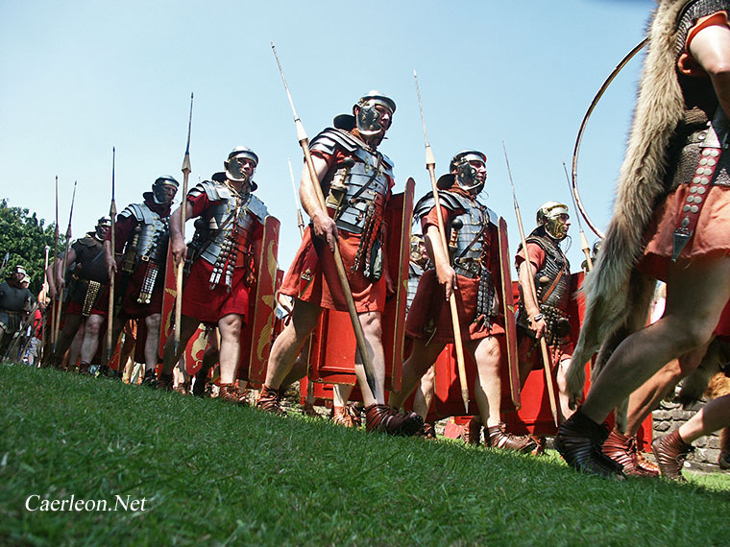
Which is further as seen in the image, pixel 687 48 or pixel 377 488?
pixel 687 48

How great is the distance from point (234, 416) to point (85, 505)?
197cm

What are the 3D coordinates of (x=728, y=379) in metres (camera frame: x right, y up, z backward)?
(2.59, -0.76, -4.59)

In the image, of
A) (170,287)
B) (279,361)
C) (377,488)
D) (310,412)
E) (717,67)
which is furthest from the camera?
(310,412)

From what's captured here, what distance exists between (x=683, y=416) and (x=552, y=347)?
177 inches

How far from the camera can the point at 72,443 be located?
151 cm

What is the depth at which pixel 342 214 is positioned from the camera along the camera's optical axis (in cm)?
417

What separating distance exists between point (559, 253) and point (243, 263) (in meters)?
3.16

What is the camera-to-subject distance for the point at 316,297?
405 cm

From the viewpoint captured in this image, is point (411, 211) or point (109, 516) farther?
point (411, 211)

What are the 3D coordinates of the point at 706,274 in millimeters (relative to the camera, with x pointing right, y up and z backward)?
(1274, -5, -2406)

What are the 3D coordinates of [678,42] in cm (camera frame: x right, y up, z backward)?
(131, 97, -270)

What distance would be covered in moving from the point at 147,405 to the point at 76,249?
6.23 m

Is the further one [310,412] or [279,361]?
[310,412]

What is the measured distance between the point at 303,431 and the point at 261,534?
1.57 metres

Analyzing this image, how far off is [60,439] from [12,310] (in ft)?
36.4

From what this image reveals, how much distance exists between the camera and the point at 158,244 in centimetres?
721

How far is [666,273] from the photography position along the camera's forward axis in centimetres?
263

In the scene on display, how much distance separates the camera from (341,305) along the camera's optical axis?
400cm

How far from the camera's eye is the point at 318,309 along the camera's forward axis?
4.13 metres

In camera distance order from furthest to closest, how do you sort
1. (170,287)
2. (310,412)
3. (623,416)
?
(310,412) > (170,287) > (623,416)

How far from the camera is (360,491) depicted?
1.67 meters

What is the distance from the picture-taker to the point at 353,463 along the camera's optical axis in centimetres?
201
